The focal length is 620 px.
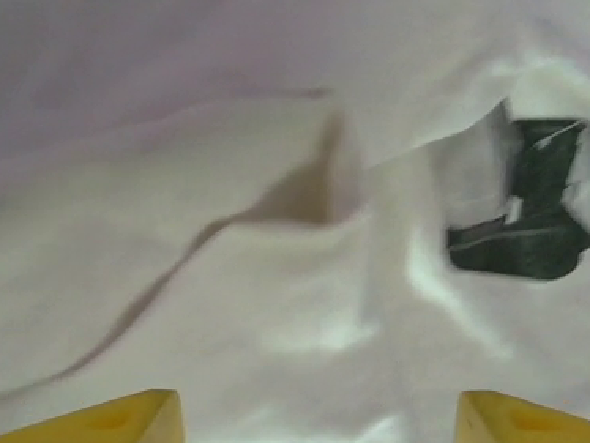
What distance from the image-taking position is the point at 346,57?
0.610 ft

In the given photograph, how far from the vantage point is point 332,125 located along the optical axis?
0.621ft

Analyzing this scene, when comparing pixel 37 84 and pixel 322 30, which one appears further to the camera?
pixel 322 30

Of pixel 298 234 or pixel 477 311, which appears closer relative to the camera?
pixel 298 234

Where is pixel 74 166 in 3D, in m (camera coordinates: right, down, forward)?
(-0.058, -0.015, 0.164)

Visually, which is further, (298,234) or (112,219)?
(298,234)

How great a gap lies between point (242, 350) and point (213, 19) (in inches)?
3.92

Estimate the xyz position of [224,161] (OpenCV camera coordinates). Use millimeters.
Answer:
(-20, -17, 179)

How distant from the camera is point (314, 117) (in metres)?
0.187

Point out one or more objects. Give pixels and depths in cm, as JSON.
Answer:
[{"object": "off-white t-shirt", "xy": [280, 333], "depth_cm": 19.9}]

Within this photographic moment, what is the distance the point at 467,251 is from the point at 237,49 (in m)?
0.108

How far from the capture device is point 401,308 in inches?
8.42

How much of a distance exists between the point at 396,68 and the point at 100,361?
0.125m

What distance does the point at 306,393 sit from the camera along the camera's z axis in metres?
0.207

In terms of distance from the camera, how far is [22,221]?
163mm

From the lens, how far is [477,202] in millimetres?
216

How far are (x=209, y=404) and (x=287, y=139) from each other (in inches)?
3.35

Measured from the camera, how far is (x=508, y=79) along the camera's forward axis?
20.9cm
